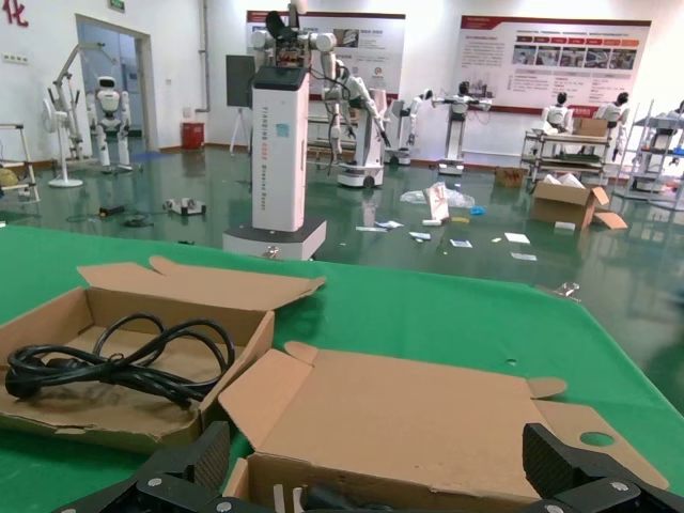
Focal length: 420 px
### From this vantage point, how far off is the spot at (196, 62)? Roughly is fine.
Approx. 664 centimetres.

### Camera distance of the spot at (158, 117)? Roughly is fine.
Approx. 624 centimetres.

### How far into the scene is the spot at (78, 397), counting from the camera? Roughly is fine.
Approx. 40 centimetres.

### Range to the spot at (173, 216)? Roughly is fine.
Approx. 393 centimetres.

